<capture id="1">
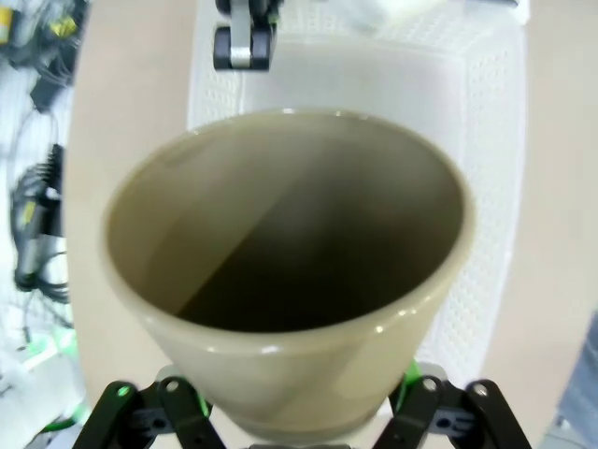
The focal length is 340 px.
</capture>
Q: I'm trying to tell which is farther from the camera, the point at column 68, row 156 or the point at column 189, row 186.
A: the point at column 68, row 156
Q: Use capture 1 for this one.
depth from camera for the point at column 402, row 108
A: 25.5 centimeters
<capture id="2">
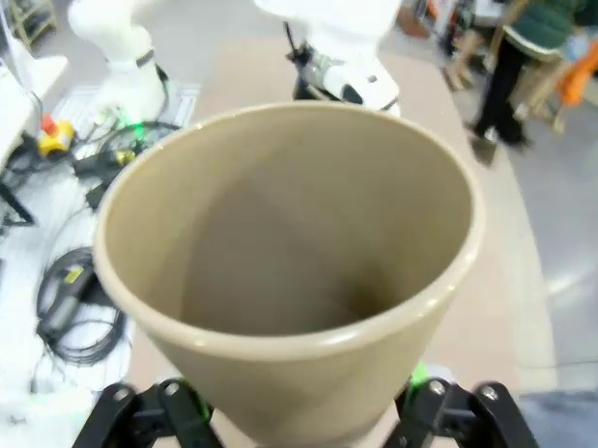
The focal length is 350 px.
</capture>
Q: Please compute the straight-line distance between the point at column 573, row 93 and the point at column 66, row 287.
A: 298.9 centimeters
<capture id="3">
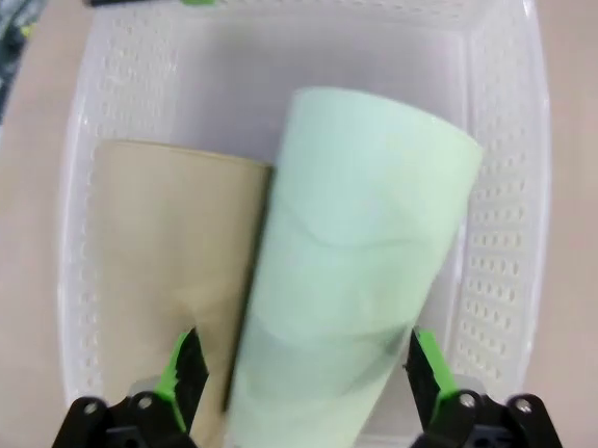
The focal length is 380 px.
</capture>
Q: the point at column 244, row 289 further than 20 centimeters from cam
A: nope
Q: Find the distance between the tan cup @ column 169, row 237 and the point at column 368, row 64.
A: 16.2 centimeters
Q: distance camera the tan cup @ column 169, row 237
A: 13.3 centimeters
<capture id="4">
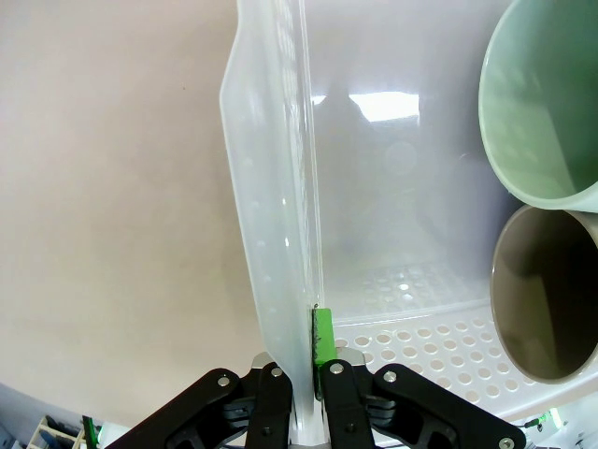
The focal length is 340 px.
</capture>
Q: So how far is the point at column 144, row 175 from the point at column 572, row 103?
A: 24.1 centimeters
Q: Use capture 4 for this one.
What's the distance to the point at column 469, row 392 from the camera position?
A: 15.2 centimeters
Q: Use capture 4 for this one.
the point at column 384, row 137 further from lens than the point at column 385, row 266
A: nope
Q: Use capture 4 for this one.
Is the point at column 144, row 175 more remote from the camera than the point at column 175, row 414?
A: yep
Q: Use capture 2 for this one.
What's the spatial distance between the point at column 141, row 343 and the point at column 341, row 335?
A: 46.4 centimeters
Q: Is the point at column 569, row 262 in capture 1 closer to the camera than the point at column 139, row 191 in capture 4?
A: nope
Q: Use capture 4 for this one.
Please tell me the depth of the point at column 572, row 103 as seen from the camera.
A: 13.6 centimeters
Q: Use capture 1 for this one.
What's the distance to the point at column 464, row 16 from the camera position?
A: 23.2 centimeters
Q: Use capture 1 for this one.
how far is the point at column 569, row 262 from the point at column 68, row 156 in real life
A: 52.2 centimeters
